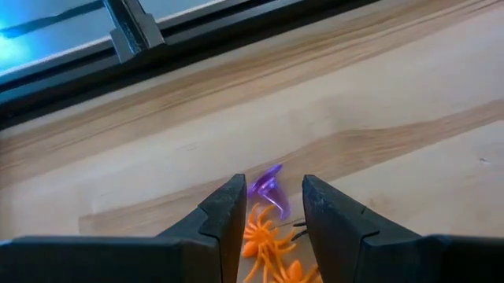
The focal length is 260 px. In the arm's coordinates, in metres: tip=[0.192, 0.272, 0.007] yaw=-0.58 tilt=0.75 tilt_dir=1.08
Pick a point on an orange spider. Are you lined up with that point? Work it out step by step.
Orange spider: pixel (261, 246)
Spot straight below the gripper: (277, 195)
Error right in the image ~ -0.009 m
Error up in the image ~ -0.024 m
Image right, in the arm's axes = (cos(yaw), sin(yaw)) = (cos(-0.58), sin(-0.58)) = (0.836, -0.548)
Image up, in the arm's axes = (-sin(yaw), cos(yaw)) = (0.548, 0.836)
Move = error right * image right + error up * image up = -0.009 * (0.836, -0.548) + (-0.024) * (0.548, 0.836) = (-0.021, -0.015) m
Target = tip + move = (0.192, 0.272) + (-0.021, -0.015) = (0.171, 0.257) m
Distance to move = sqrt((-0.021)**2 + (-0.015)**2) = 0.026 m
Lined up (within 0.02 m)? 0.026 >= 0.02, so no
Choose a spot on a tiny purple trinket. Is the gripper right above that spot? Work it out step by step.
Tiny purple trinket: pixel (264, 187)
Spot straight below the gripper: (277, 195)
Error right in the image ~ -0.006 m
Error up in the image ~ 0.003 m
Image right, in the arm's axes = (cos(yaw), sin(yaw)) = (cos(-0.58), sin(-0.58)) = (0.836, -0.548)
Image up, in the arm's axes = (-sin(yaw), cos(yaw)) = (0.548, 0.836)
Move = error right * image right + error up * image up = -0.006 * (0.836, -0.548) + 0.003 * (0.548, 0.836) = (-0.003, 0.006) m
Target = tip + move = (0.192, 0.272) + (-0.003, 0.006) = (0.189, 0.278) m
Distance to move = sqrt((-0.003)**2 + 0.006**2) = 0.007 m
Lined up (within 0.02 m)? 0.007 < 0.02, so yes
